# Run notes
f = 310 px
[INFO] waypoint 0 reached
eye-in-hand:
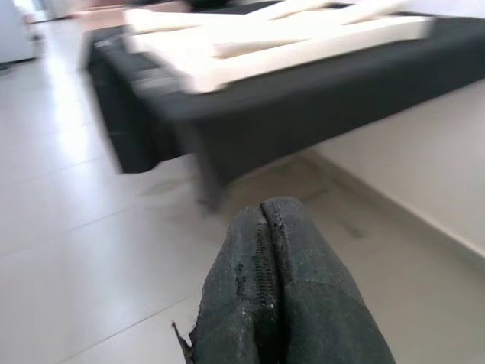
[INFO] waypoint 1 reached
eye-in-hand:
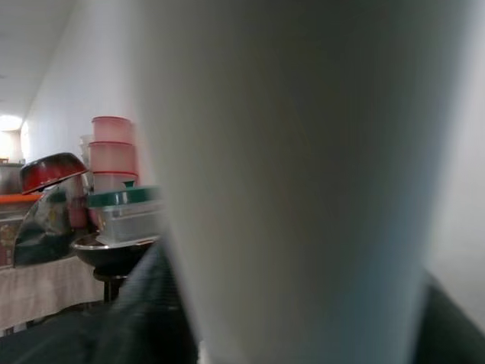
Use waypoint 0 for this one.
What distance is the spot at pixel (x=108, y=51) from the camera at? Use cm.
78.3 cm
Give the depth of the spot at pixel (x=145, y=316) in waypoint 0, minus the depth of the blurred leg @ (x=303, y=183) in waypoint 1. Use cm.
87.6 cm
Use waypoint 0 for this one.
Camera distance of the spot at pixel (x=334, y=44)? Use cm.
54.5 cm
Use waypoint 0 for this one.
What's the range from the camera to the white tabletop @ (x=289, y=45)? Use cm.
50.6 cm
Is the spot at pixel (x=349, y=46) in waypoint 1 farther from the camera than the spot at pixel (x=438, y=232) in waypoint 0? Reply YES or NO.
NO
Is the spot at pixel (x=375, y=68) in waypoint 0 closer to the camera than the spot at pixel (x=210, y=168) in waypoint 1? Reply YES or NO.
NO
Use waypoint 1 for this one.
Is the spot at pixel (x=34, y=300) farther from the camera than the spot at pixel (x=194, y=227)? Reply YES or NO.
YES
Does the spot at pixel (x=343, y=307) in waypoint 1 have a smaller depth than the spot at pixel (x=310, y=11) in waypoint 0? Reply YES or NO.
YES
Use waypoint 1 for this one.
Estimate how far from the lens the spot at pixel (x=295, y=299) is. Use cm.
6.8 cm
